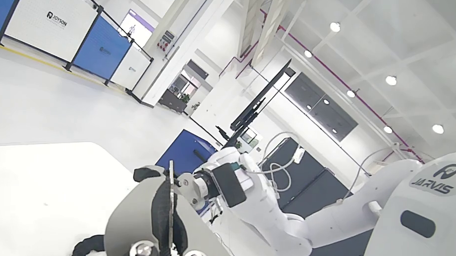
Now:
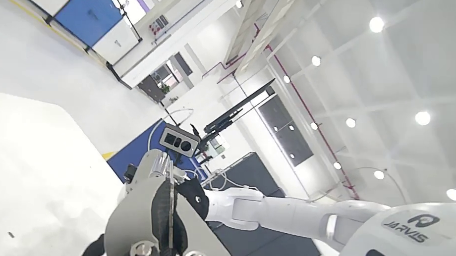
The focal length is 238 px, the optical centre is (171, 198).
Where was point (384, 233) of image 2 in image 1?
[413, 192]
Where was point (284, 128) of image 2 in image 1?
[318, 104]
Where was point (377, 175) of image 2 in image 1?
[436, 129]
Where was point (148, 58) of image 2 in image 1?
[163, 74]
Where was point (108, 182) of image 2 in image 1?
hidden
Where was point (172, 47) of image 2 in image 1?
[183, 57]
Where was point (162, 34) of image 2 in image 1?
[171, 48]
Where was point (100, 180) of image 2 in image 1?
hidden
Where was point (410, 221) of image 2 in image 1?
[435, 174]
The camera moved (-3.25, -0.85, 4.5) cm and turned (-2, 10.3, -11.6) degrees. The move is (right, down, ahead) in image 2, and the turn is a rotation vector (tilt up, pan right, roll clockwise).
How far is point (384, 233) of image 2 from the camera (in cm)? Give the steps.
Match in image 1: (413, 192)
Lens distortion: too large to triangulate
Depth by eye ~ 33.8 cm
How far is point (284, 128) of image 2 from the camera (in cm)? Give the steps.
Match in image 1: (318, 104)
Lens distortion: too large to triangulate
Depth by eye ~ 645.9 cm
